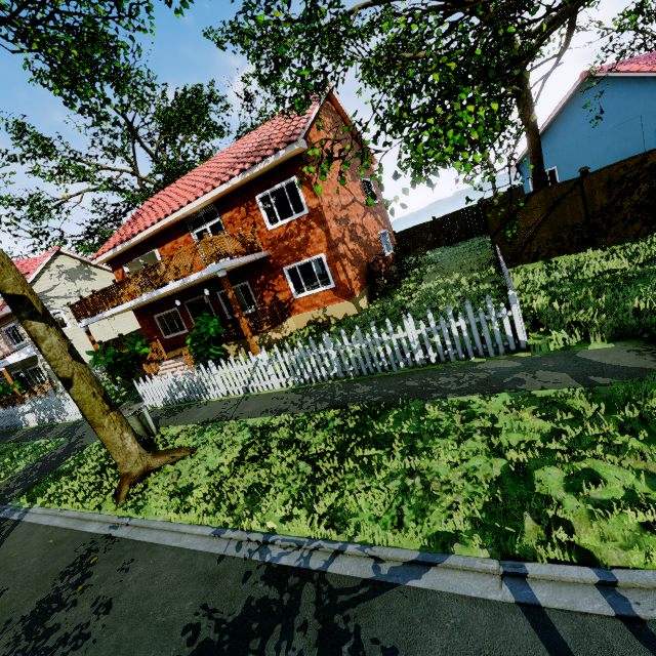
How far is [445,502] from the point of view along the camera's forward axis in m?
3.78

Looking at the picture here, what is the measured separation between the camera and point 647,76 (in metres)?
15.8

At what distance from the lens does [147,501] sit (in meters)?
6.03

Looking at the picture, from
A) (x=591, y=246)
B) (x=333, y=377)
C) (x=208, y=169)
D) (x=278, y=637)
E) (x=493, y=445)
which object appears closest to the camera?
(x=278, y=637)

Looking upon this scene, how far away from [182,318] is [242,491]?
1384cm

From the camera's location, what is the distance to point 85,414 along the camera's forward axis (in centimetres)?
645

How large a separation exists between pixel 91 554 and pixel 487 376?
23.6 feet

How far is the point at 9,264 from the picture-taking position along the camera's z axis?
604cm

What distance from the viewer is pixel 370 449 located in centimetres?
512

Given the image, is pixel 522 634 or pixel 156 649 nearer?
pixel 522 634

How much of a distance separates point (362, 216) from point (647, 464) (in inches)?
587

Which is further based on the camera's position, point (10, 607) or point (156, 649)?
point (10, 607)

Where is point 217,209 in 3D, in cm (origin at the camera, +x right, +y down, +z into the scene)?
(-473, -509, 1409)

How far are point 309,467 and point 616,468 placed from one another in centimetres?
387

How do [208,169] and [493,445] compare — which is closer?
[493,445]

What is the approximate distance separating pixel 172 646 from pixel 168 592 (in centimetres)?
74

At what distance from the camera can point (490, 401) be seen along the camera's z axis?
5148 millimetres

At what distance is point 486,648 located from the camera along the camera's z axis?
2.47m

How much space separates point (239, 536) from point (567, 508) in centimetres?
387

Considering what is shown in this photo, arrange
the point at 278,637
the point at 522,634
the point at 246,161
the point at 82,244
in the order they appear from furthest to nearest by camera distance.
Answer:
the point at 82,244 > the point at 246,161 > the point at 278,637 > the point at 522,634

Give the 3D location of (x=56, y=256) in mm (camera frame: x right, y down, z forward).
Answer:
(-19063, -5009, 23062)

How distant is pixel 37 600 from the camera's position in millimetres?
4660

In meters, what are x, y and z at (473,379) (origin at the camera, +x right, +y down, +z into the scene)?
(2.61, 0.93, 5.90)
